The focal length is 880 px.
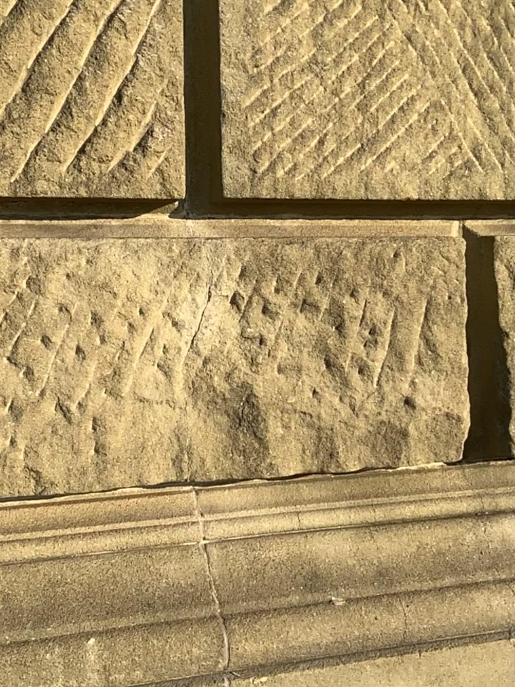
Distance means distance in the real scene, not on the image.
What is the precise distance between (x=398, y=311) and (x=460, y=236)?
24 cm

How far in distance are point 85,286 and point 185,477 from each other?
395 mm

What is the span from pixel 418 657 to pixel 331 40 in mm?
1127

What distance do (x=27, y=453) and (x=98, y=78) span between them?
645mm

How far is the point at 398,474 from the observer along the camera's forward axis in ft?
5.91

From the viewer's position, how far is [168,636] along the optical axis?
1.49 meters

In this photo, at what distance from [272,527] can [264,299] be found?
44 centimetres

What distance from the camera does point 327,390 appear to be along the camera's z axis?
1.65 m

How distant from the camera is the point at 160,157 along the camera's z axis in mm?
1518

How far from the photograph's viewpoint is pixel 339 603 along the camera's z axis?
160 centimetres

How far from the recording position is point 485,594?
66.7 inches

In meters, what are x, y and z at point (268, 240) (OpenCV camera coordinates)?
(0.02, -0.19, 1.61)

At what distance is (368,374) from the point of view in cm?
168

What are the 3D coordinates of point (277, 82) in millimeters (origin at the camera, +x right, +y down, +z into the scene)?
(36, -468, 1571)

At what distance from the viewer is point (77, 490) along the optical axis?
154 cm

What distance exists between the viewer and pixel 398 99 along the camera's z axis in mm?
1650

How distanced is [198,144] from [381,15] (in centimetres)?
43

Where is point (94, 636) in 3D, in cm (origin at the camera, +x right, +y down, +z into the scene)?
(-27, 48, 146)
